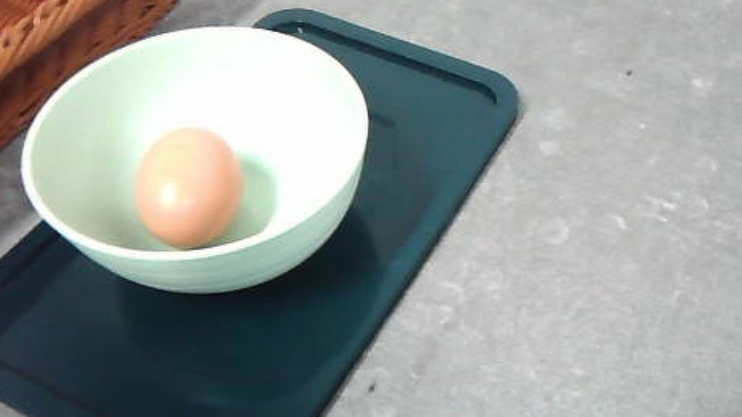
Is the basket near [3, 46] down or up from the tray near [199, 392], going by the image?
up

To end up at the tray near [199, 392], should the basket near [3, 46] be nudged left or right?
right

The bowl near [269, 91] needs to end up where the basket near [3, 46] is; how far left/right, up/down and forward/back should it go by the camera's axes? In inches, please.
4.4 left, then 0.6 up, then 0.8 back

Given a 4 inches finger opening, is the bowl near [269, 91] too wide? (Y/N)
Y

